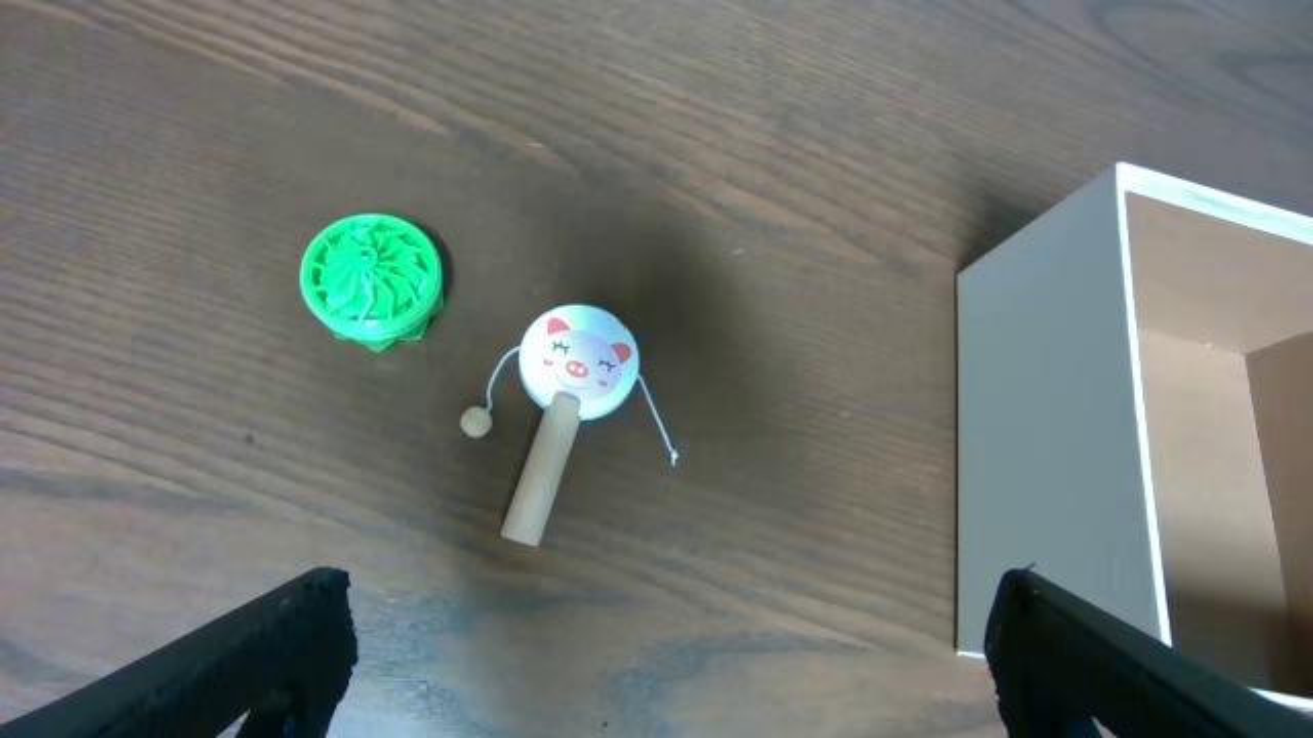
Input: Quick check: the green round toy wider than 0.03m?
Output: yes
Input: How far is the green round toy from where the picture was taken (metres)?
Output: 0.253m
Input: How far is the pig-faced rattle drum at pixel (577, 349) from the green round toy at pixel (372, 265) (metres)?
Output: 0.085m
